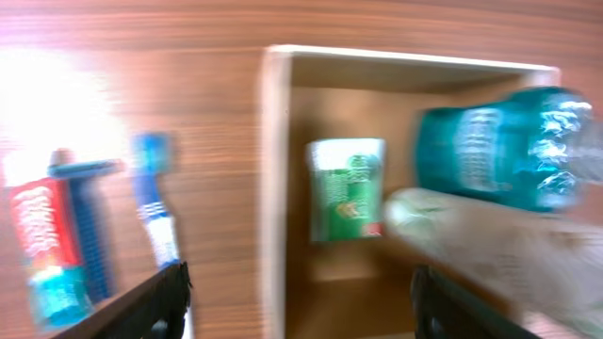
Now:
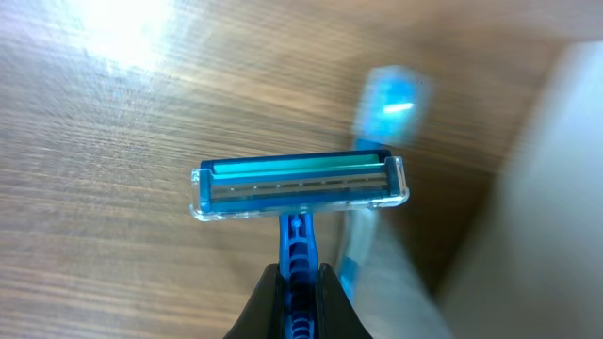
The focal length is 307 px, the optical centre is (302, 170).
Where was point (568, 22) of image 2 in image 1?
[225, 84]
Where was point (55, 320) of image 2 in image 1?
out of view
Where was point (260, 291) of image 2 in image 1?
on the gripper
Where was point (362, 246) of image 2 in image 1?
[169, 247]
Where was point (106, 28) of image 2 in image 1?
out of view
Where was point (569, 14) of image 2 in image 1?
[223, 81]
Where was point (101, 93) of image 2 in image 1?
out of view
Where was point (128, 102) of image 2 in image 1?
out of view
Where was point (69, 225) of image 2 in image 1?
out of view
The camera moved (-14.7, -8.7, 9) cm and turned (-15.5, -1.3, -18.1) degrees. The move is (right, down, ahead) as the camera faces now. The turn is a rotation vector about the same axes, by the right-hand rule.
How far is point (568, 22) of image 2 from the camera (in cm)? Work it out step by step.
Same point in image 1: (225, 84)
Lens distortion: small
With the camera's turn undone = (225, 84) rotated by (15.5, 1.3, 18.1) degrees = (271, -36)
Shift in x = 271 - 568 = -297 px
Pixels from centre = 271 - 302 = -31 px
Depth = (focal length * move right - pixels from centre * move ahead) / shift = (307 * (-14.7) - (-31) * 9) / (-297) = (-4512.9 - (-279)) / (-297) = -4233.9 / (-297) = 14.3 cm
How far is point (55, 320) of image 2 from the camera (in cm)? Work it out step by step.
Same point in image 1: out of view, so can't triangulate
Depth by eye: about 17.8 cm
